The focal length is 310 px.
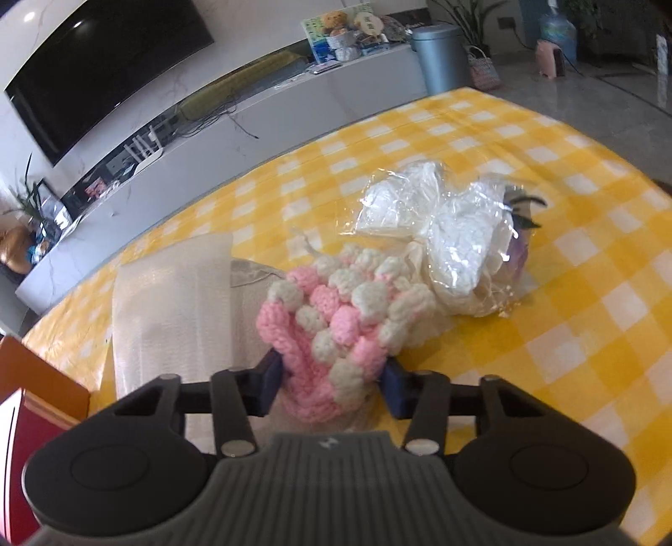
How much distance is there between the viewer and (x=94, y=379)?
0.232 meters

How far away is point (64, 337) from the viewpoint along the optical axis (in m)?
0.318

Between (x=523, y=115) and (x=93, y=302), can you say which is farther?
(x=93, y=302)

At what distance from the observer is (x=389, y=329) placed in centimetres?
11.0

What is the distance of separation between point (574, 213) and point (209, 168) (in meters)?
1.515

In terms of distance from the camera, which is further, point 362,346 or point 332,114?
point 332,114

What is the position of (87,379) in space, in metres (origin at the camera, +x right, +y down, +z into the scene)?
(-0.248, 0.099, 0.237)

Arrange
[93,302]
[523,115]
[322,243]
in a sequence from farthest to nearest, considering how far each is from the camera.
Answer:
[93,302] → [523,115] → [322,243]

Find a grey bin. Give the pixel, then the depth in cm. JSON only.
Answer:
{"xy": [437, 59], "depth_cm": 105.8}

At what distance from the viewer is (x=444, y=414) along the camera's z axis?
69mm

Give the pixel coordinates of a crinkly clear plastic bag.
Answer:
(445, 235)

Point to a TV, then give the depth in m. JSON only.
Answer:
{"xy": [105, 72], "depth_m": 0.964}

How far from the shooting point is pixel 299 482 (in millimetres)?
47

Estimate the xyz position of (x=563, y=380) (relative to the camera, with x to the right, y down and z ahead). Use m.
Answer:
(0.108, 0.045, 0.111)

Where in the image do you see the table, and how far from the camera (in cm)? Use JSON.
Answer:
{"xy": [567, 294], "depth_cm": 13.5}

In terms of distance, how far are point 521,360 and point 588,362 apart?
0.121 ft

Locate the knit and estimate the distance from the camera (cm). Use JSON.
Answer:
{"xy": [340, 319], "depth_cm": 11.7}

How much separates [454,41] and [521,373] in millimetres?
1440

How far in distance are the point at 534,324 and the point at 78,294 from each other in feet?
1.859

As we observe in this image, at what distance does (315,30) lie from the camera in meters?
1.187

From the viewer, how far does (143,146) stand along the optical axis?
1.345m

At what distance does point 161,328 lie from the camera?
14.3 cm
